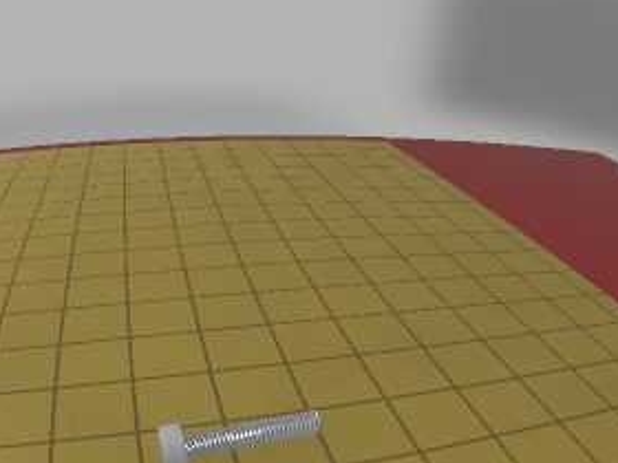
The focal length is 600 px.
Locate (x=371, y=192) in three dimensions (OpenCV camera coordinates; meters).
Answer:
(0.058, -0.036, 0.562)

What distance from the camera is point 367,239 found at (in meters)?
0.454

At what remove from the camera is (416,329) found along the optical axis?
334 mm

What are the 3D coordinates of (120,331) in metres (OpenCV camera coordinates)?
(-0.103, 0.052, 0.312)

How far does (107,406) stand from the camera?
253 millimetres

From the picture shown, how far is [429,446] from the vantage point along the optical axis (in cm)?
24.2

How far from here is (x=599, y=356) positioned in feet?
1.045

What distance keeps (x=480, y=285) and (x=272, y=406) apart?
0.631ft

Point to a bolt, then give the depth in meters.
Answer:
(230, 437), 0.223 meters

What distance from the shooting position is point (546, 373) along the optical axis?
11.76 inches

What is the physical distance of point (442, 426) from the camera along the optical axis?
10.03 inches

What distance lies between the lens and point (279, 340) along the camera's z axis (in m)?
0.314
